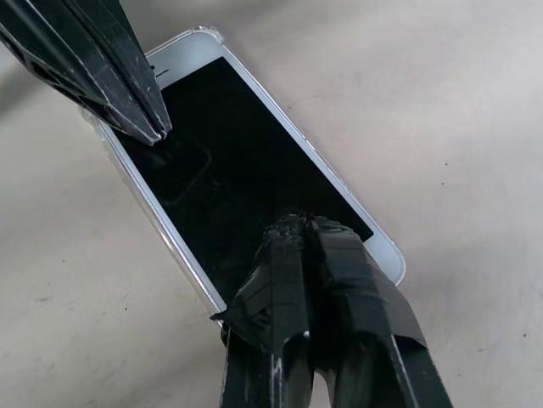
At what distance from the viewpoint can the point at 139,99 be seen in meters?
0.10

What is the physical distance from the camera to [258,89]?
13.2 centimetres

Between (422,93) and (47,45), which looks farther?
(422,93)

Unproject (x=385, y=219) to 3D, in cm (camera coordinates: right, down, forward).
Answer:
(4.1, 0.6, 11.6)

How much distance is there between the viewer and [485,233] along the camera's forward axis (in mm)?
114

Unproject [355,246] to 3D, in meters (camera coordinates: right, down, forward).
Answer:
(0.019, 0.009, 0.073)

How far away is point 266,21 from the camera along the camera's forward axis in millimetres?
145

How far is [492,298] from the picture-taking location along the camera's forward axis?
0.349 ft

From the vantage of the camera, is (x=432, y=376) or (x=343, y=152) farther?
(x=343, y=152)

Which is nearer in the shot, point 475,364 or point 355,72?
point 475,364

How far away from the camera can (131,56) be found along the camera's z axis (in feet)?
0.30

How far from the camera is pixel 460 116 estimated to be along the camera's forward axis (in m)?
0.13

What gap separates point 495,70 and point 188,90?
126mm

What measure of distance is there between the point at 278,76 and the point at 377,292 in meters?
0.10

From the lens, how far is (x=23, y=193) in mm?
127

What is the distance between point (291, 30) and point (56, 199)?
0.12 m
